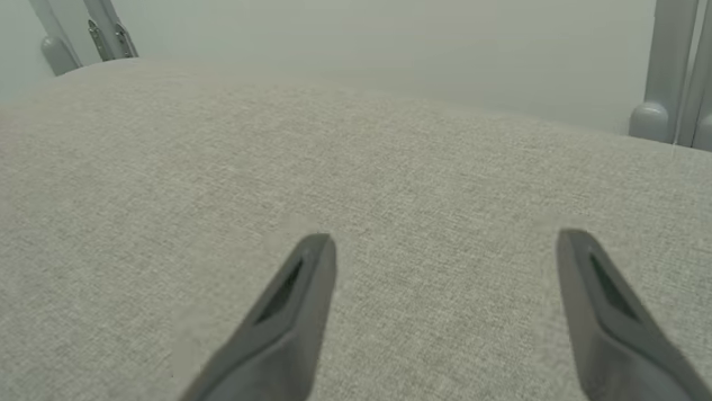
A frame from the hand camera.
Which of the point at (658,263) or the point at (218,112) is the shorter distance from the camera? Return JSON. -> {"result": "point at (658,263)"}
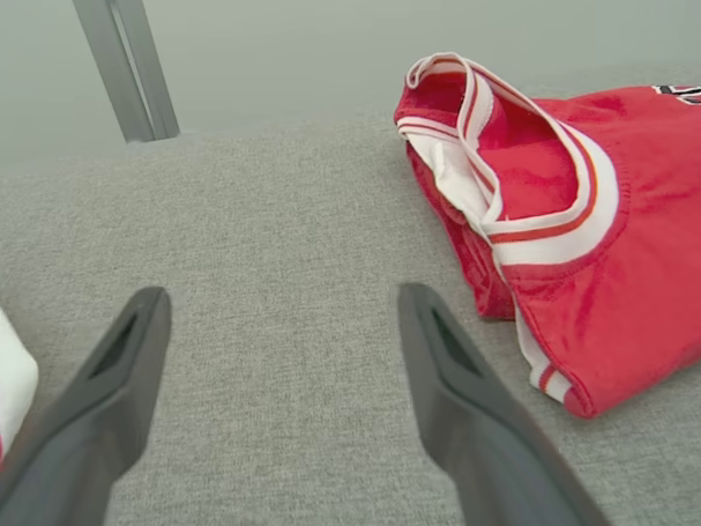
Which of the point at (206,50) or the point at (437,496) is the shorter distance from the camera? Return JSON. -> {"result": "point at (437,496)"}
